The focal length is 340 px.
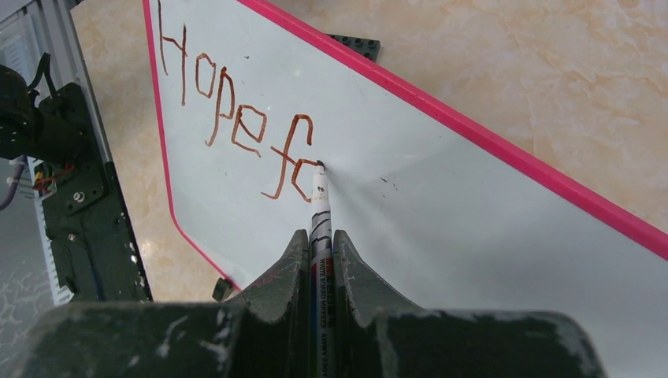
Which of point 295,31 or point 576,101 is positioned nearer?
point 295,31

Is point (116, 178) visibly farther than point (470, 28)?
Yes

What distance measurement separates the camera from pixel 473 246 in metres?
0.15

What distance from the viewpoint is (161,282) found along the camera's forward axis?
0.41 meters

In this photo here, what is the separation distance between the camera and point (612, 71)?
33.7 cm

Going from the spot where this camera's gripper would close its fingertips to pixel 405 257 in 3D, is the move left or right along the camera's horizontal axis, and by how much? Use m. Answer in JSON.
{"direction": "right", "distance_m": 0.042}

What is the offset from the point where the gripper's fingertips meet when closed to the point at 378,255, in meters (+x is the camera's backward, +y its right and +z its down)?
(-0.047, 0.029, 0.016)

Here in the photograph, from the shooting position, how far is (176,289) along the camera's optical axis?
402 mm

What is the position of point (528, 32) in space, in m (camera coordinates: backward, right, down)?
(-0.366, 0.210, -0.172)

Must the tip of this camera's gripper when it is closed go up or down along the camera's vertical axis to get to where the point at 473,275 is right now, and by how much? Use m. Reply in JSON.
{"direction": "down", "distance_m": 0.019}

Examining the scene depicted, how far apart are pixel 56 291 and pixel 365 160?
48.1 cm

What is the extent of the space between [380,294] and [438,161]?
81 mm

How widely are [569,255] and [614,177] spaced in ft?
0.85

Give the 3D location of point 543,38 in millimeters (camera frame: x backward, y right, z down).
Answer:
(-360, 224, -163)

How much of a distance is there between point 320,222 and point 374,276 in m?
0.06

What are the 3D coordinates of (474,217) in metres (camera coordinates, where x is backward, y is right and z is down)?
(-0.146, 0.060, 0.011)

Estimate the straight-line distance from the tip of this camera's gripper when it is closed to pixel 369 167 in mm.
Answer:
44

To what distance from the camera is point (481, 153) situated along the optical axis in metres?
0.13

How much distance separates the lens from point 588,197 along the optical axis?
11.7cm

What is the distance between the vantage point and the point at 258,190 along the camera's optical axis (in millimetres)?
242

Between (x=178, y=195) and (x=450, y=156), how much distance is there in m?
0.28

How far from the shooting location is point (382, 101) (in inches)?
5.83

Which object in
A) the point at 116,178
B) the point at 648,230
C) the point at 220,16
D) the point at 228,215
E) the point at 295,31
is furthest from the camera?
the point at 116,178

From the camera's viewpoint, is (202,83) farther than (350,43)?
No

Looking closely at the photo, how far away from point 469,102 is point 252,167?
0.25 m

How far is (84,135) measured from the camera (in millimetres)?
471

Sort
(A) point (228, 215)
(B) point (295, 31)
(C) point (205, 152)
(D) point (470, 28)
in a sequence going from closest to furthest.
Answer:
(B) point (295, 31) → (C) point (205, 152) → (A) point (228, 215) → (D) point (470, 28)
